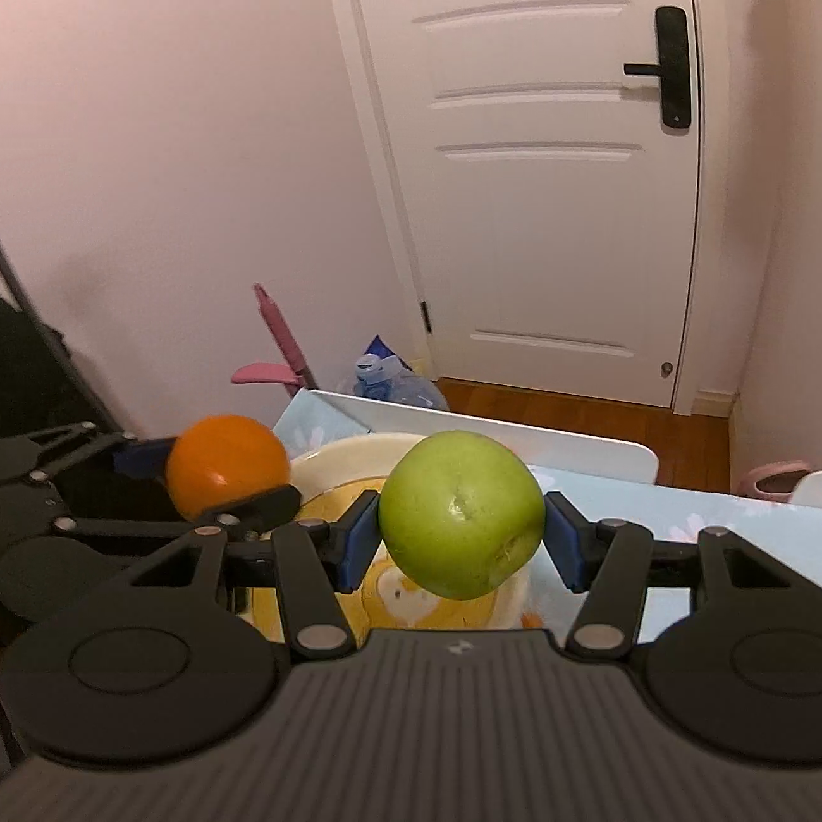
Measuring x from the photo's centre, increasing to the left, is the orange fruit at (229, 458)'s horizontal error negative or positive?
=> positive
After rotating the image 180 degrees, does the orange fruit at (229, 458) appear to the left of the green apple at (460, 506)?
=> no
